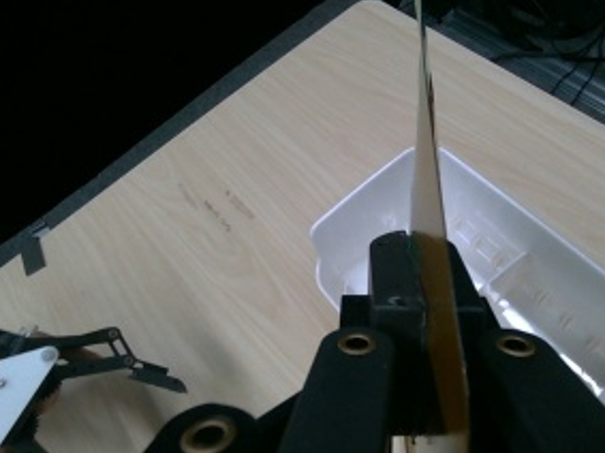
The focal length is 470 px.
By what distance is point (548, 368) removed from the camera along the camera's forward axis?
6.0cm

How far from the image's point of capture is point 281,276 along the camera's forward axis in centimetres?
44.3

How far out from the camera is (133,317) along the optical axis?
467mm

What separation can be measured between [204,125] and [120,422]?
32.7 cm

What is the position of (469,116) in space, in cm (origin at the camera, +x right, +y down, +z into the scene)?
(17.5, -11.6, 47.3)

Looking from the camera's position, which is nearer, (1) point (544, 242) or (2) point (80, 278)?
(1) point (544, 242)

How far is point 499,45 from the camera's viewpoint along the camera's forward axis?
4.527ft

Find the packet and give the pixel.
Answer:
(422, 137)

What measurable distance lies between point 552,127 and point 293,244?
0.284m

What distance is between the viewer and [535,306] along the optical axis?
353mm

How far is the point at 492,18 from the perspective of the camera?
1.372 meters

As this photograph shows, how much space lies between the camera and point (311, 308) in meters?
0.419

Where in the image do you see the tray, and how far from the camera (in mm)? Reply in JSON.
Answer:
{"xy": [595, 298], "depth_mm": 297}

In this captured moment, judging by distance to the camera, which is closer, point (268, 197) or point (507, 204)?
point (507, 204)

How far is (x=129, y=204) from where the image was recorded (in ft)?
1.765

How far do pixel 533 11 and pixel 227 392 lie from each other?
1.420 m

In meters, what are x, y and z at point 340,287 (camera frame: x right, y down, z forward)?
(0.034, 0.053, 0.406)

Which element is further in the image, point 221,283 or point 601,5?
point 601,5

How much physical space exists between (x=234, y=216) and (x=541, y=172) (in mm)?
308
